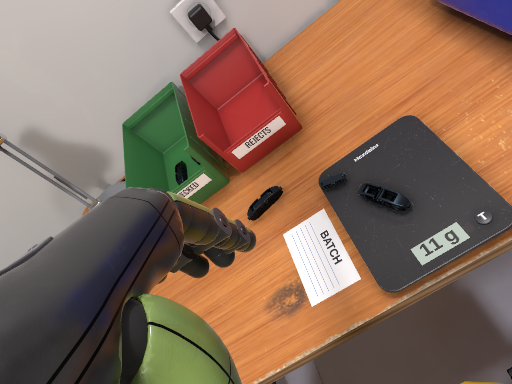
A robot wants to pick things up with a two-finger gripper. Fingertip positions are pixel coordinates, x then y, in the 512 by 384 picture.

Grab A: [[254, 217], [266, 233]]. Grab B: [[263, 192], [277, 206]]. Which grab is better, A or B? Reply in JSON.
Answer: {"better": "B", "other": "finger_hits_object"}

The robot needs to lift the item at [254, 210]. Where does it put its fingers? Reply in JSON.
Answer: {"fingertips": [[256, 197], [276, 211]]}

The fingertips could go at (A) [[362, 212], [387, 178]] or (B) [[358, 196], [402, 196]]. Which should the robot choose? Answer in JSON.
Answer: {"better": "A", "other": "finger_hits_object"}

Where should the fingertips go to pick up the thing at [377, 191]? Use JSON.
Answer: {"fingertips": [[376, 210], [391, 185]]}

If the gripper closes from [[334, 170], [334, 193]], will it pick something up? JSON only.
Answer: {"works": true}

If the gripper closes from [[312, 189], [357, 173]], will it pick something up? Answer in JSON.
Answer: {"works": true}

